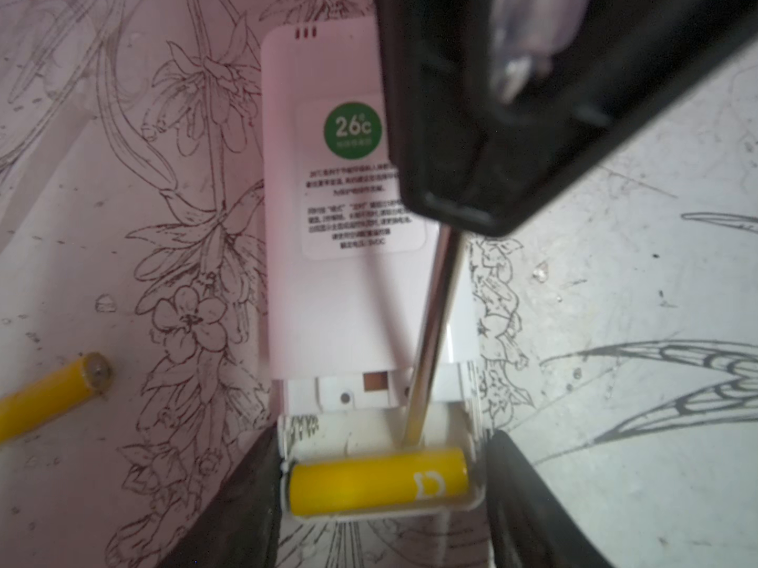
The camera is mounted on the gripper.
Of right or left, which half of the picture lacks the part of the flower-sketch table cover at <693, 308>? Left.
After a vertical flip (top swapped with bottom), which half of the image would the part of the flower-sketch table cover at <693, 308> be in, right or left? Right.
